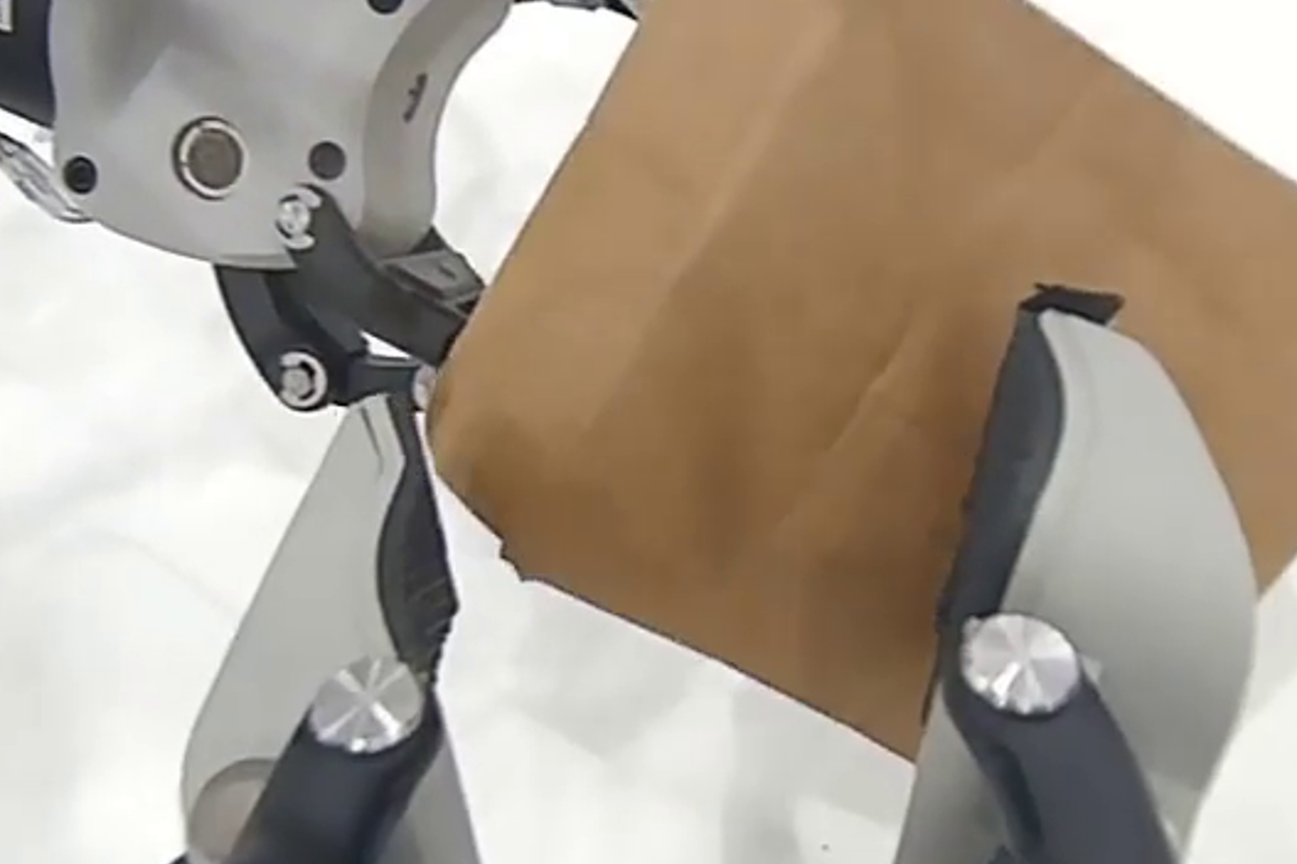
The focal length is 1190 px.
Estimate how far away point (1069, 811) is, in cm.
7.7
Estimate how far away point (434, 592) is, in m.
0.11
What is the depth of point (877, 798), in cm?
24.9
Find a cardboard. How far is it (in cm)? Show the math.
Pixel: (710, 404)
Opposite edges: (726, 663), (1128, 74)
Apparent span = sqrt((1128 - 726)^2 + (663 - 74)^2) = 713 px
Physical span: about 8.8 cm
Distance = focal length * physical span / apparent span = 1190 * 8.8 / 713 = 14.7 cm
